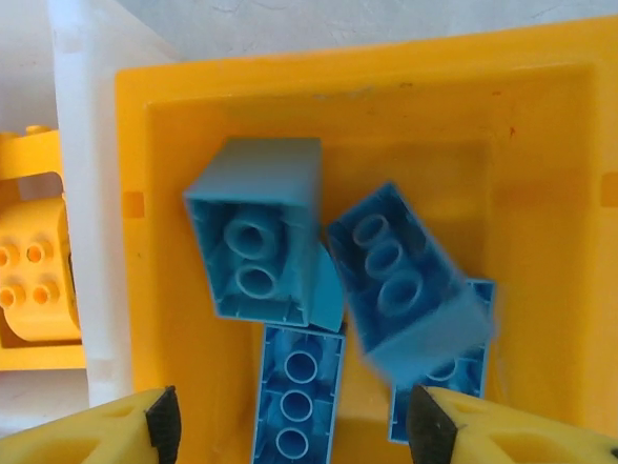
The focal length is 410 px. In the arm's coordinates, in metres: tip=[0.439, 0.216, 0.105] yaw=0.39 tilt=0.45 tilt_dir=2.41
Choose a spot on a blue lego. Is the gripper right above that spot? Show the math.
Blue lego: at (302, 360)
Spot straight below the gripper: (325, 340)
Offset right in the image: about -0.010 m
Offset up in the image: about -0.010 m
Image right, in the arm's axes = (cos(yaw), sin(yaw)) = (cos(0.39), sin(0.39)) = (0.925, 0.380)
Image up, in the arm's axes = (-sin(yaw), cos(yaw)) = (-0.380, 0.925)
Move = offset right * image right + offset up * image up = -0.010 * (0.925, 0.380) + (-0.010) * (-0.380, 0.925) = (-0.005, -0.013) m
Target = tip + move = (0.439, 0.216) + (-0.005, -0.013) = (0.434, 0.203) m
Distance to move = sqrt((-0.005)^2 + (-0.013)^2) = 0.014 m
Lined up (within 0.02 m)? 0.014 < 0.02, so yes
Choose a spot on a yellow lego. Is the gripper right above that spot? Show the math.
Yellow lego: at (31, 237)
Spot straight below the gripper: (325, 340)
Offset right in the image: about -0.114 m
Offset up in the image: about 0.038 m
Image right, in the arm's axes = (cos(yaw), sin(yaw)) = (cos(0.39), sin(0.39)) = (0.925, 0.380)
Image up, in the arm's axes = (-sin(yaw), cos(yaw)) = (-0.380, 0.925)
Move = offset right * image right + offset up * image up = -0.114 * (0.925, 0.380) + 0.038 * (-0.380, 0.925) = (-0.120, -0.008) m
Target = tip + move = (0.439, 0.216) + (-0.120, -0.008) = (0.319, 0.208) m
Distance to move = sqrt((-0.120)^2 + (-0.008)^2) = 0.120 m
Lined up (within 0.02 m)? 0.120 >= 0.02, so no
